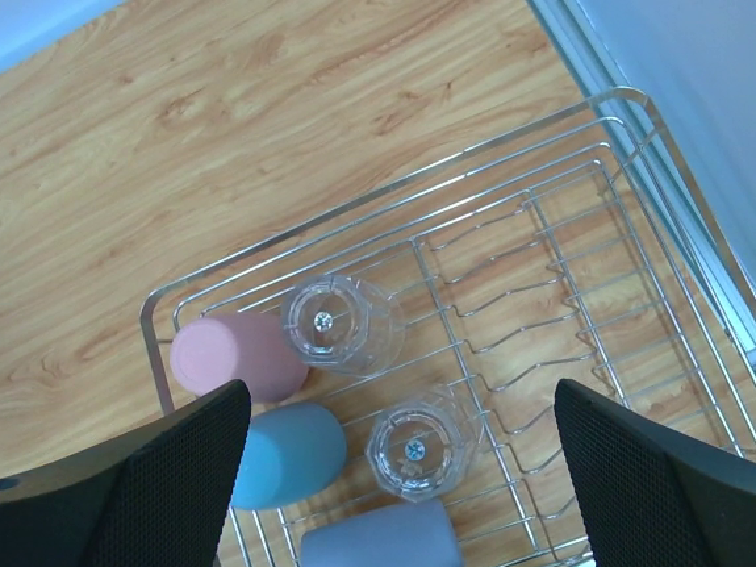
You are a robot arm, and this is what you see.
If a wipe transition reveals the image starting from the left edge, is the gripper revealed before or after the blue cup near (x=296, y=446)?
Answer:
After.
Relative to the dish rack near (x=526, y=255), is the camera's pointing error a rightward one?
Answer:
No.
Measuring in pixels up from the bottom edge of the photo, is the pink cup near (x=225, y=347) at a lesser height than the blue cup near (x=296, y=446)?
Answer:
No.
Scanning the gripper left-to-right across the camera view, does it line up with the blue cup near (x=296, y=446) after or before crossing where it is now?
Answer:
Before.
